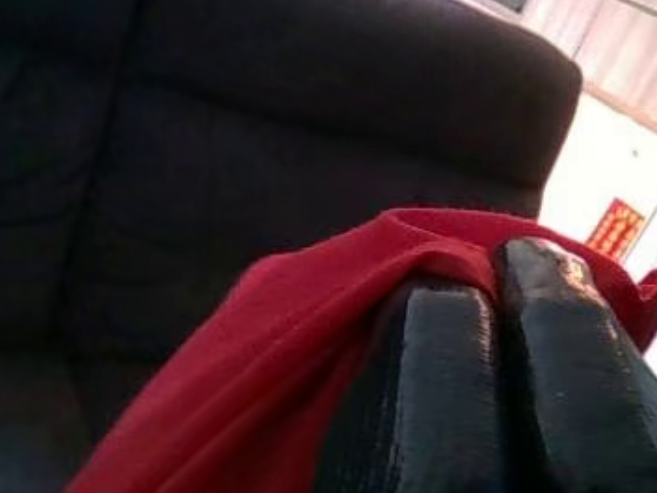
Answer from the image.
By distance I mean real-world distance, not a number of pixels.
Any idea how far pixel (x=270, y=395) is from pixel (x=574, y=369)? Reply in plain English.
Close to 0.045 m.

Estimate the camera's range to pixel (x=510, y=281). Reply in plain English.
0.081 m or so.

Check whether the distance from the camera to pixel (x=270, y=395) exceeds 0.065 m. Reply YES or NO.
YES

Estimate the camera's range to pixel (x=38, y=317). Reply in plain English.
Close to 0.870 m.

